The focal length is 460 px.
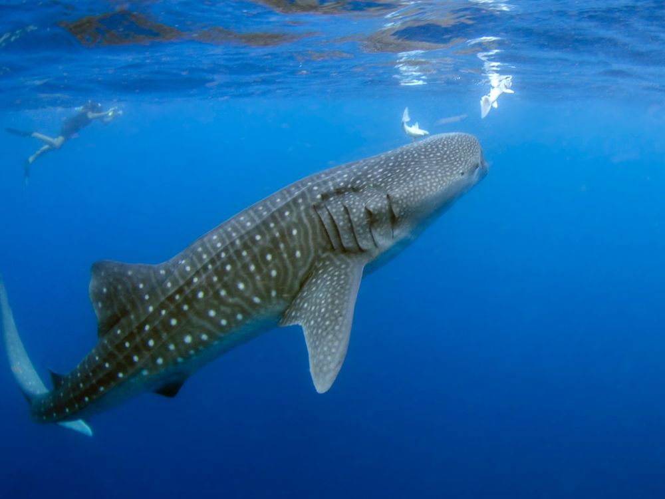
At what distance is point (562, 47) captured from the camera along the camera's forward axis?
16344 mm

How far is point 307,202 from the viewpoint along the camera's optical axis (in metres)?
4.36

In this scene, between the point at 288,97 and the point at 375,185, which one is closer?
the point at 375,185

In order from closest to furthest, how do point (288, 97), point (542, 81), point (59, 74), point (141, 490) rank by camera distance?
point (141, 490)
point (59, 74)
point (542, 81)
point (288, 97)

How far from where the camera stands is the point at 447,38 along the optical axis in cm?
1540

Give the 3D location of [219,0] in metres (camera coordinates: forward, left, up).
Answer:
(10.84, 2.68, 5.89)

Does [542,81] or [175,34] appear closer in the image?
[175,34]

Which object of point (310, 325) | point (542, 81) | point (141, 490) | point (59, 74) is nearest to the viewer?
point (310, 325)

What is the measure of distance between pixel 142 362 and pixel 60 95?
81.0ft

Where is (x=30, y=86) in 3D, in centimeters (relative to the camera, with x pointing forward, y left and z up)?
(2038, 1344, 726)

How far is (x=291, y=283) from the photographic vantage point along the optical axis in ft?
14.0

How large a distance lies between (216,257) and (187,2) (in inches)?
370

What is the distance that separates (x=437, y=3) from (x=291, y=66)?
9863mm

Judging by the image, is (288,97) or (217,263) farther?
(288,97)

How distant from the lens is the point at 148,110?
38.6 meters

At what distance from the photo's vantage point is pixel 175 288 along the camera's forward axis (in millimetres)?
4148

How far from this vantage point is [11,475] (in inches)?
518

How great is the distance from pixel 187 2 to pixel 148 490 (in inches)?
498

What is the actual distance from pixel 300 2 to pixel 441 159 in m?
8.10

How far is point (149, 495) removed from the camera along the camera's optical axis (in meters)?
12.3

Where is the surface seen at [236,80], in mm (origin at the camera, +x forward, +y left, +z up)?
(23312, 4889, 8612)

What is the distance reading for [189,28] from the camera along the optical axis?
1328cm

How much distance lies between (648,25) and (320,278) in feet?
46.8
